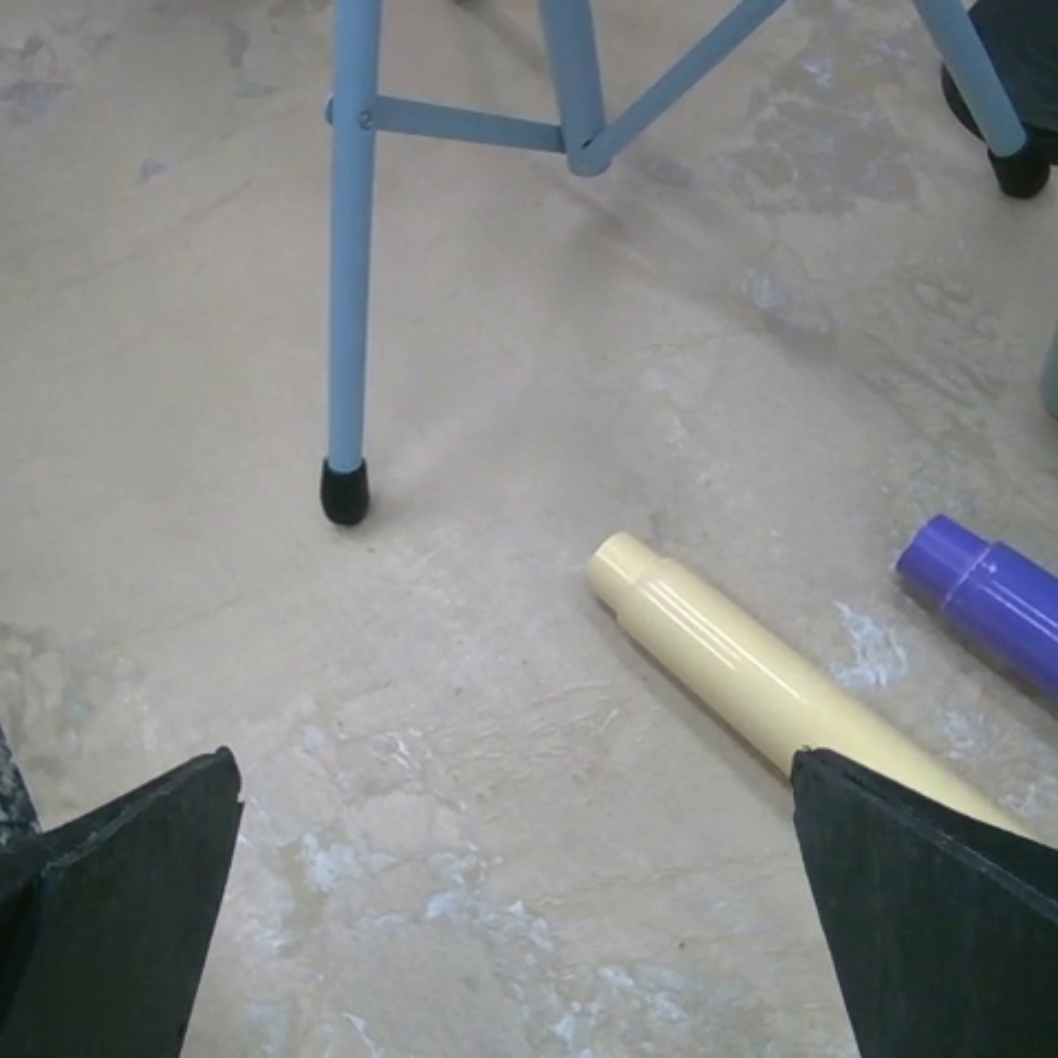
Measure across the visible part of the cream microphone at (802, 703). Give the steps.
Real size: about 3.2 cm
Edges: (763, 755), (825, 675)
Size in pixels = sqrt((825 - 763)^2 + (755 - 675)^2) = 101 px
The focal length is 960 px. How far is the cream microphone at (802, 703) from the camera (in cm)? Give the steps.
Depth = focal length * real size / size in pixels = 960 * 3.2 / 101 = 30.4 cm
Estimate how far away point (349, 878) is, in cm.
33.1
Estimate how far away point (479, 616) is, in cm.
36.4
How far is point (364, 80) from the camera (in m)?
0.276
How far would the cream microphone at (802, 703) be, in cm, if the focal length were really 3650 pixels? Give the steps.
Depth = focal length * real size / size in pixels = 3650 * 3.2 / 101 = 115.6 cm
